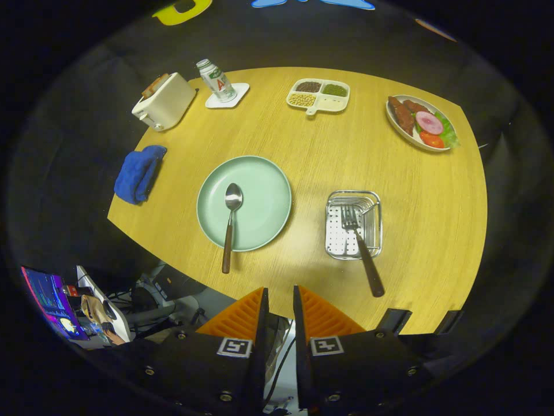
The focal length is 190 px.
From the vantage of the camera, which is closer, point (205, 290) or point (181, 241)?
point (181, 241)

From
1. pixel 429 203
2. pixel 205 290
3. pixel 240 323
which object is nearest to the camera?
pixel 240 323

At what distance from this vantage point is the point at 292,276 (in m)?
0.33

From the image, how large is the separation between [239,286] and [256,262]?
0.07 m

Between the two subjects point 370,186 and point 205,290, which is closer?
point 370,186

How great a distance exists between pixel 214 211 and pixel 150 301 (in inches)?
56.78

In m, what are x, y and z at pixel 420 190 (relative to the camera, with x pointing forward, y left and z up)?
(0.310, -0.297, 0.045)

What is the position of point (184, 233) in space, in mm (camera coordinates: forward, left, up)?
(413, 223, -69)

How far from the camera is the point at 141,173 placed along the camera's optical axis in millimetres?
424

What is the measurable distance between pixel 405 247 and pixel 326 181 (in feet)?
0.71

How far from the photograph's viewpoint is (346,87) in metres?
0.41

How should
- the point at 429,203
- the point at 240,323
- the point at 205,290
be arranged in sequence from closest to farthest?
the point at 240,323
the point at 429,203
the point at 205,290

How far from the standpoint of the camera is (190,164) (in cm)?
46.2

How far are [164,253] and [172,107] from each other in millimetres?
524

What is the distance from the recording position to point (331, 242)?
1.073 feet

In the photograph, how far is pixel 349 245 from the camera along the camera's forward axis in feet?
1.04

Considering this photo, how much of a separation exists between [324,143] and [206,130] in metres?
0.34

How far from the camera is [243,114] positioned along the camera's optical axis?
18.46 inches

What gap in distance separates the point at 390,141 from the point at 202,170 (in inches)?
18.04

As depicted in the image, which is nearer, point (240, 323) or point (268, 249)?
point (240, 323)

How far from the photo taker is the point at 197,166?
454mm

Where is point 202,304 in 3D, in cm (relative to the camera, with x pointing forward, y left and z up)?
(120.0, 58.2, -84.8)

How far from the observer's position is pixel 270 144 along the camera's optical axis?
0.42 metres
